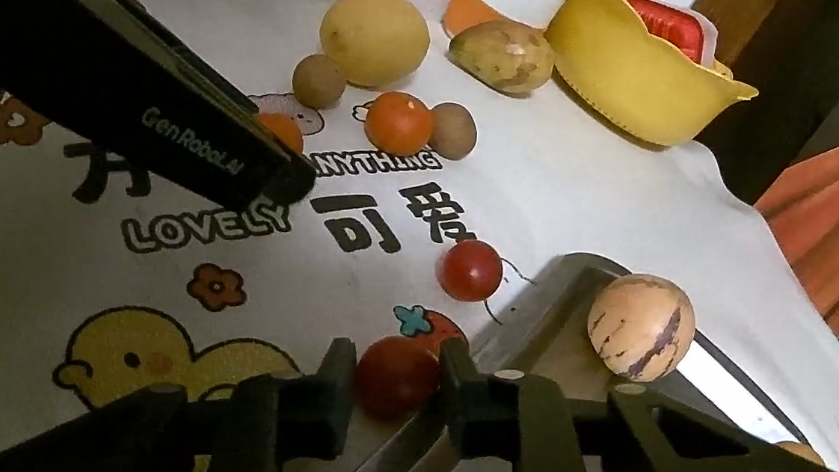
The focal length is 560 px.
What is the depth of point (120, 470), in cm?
6.1
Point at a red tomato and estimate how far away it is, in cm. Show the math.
Position in the image: (397, 376)
Edges: (366, 350), (420, 404)
Apparent size = √((420 - 366)² + (404 - 350)²) = 76 px
Physical size ≈ 2.2 cm
Depth = focal length × physical size / apparent size = 560 × 2.2 / 76 = 16.2 cm
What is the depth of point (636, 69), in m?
0.40
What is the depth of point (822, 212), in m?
0.62
